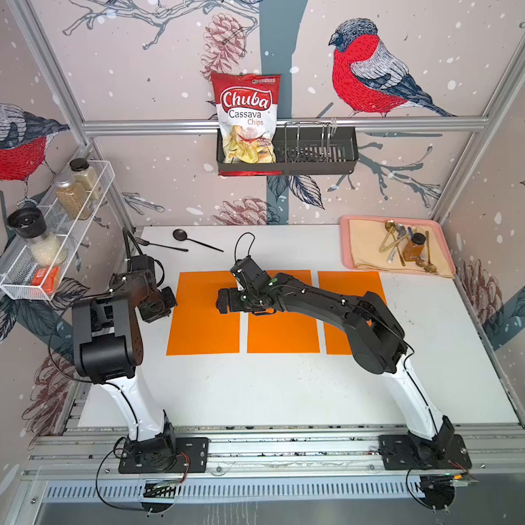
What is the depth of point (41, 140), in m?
0.816
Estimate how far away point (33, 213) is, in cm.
65.9
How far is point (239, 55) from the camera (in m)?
0.840
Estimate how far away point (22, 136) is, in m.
0.754
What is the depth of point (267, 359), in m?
0.893
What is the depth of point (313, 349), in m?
0.920
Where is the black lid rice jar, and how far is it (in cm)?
(29, 224), 64.3 cm
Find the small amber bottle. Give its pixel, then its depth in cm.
(413, 250), 106.8 cm
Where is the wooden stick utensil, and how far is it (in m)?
(428, 261), 1.105 m
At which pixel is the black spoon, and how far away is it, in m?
(179, 234), 1.186 m
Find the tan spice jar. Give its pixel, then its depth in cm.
(83, 173), 81.5 cm
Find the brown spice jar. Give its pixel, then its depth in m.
(71, 196), 0.761 m
